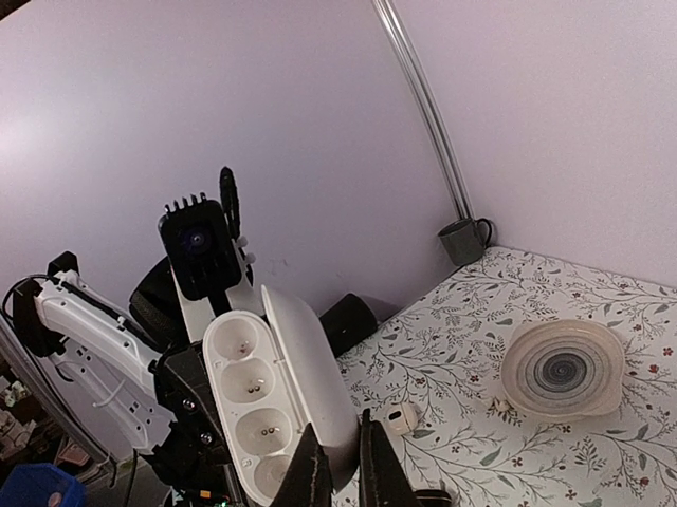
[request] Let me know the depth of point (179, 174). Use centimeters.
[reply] 59.5 cm.
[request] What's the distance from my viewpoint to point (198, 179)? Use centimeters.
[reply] 61.1 cm.
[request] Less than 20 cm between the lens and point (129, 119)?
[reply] No.
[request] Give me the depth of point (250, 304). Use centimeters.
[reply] 20.8 cm.
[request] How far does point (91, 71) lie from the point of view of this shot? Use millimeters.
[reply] 485 mm.
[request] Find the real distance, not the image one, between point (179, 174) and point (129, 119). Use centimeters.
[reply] 14.0 cm.
